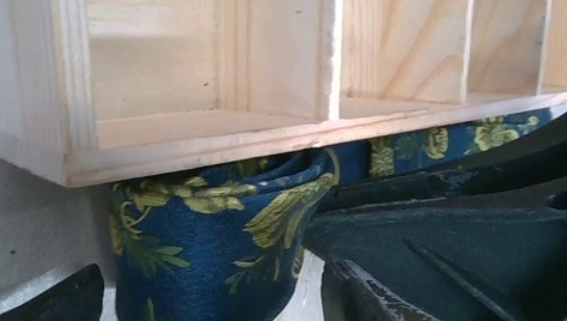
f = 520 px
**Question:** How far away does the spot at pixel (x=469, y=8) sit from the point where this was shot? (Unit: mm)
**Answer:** 195 mm

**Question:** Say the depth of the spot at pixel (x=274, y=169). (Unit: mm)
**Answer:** 137 mm

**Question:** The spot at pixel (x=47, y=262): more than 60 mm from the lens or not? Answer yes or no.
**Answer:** yes

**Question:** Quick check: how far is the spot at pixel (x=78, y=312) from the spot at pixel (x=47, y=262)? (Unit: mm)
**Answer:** 35 mm

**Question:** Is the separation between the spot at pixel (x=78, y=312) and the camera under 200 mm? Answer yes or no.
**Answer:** yes

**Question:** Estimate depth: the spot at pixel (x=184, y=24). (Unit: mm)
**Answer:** 170 mm

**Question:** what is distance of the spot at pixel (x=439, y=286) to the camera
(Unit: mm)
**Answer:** 173 mm

